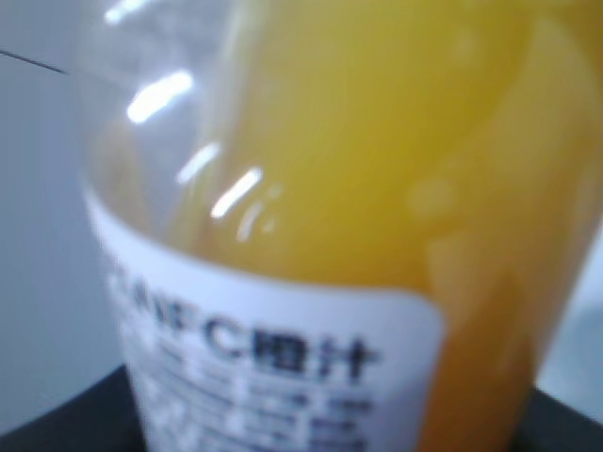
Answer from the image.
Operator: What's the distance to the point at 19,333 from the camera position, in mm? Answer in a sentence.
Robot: The camera is separated from the point at 19,333 by 378 mm.
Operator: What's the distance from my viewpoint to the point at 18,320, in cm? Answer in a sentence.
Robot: The point at 18,320 appears at a camera distance of 38.1 cm.
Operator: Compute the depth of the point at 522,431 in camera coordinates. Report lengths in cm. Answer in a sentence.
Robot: The distance from the camera to the point at 522,431 is 6.5 cm.
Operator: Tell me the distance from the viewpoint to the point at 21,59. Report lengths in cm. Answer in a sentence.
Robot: Seen from the camera, the point at 21,59 lies at a depth of 44.0 cm.
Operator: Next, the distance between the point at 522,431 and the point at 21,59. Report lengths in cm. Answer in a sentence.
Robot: From the point at 522,431 to the point at 21,59 it is 51.0 cm.
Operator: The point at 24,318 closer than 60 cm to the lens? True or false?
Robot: true
